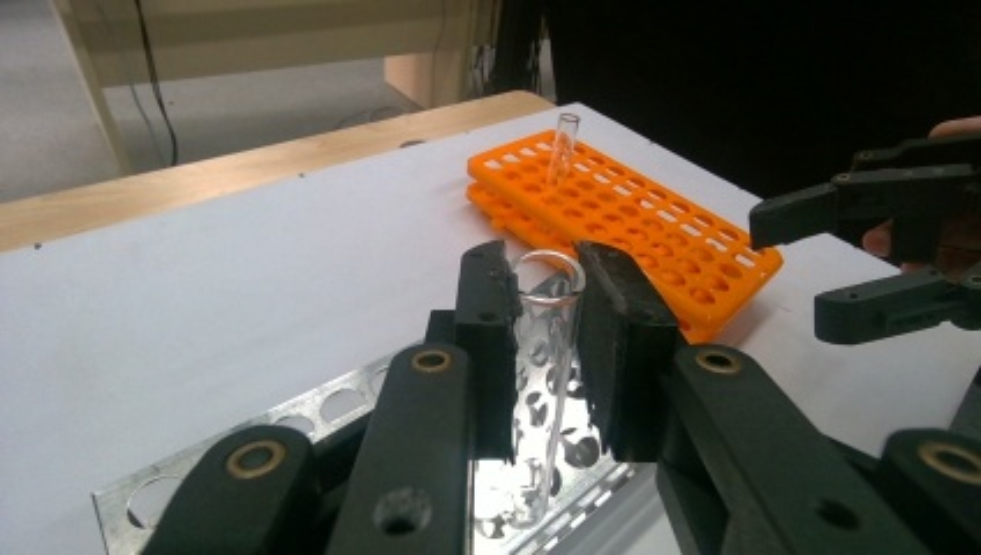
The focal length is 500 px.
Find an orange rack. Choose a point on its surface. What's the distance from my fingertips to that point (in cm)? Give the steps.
Where the fingertips would meet: at (535, 286), depth ~ 11.2 cm
Orange rack: at (614, 209), depth ~ 40.3 cm
Forward = object depth - fingertip depth = 40.3 - 11.2 = 29.1 cm
Right of the fingertips ~ 8.9 cm
Down from the fingertips ~ -5.7 cm
Straight-line distance = sqrt(forward**2 + right**2 + down**2) = sqrt(29.1**2 + 8.9**2 + (-5.7)**2) = 31.0 cm
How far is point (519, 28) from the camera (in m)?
1.49
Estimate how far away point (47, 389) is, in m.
0.28
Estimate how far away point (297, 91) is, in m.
2.15
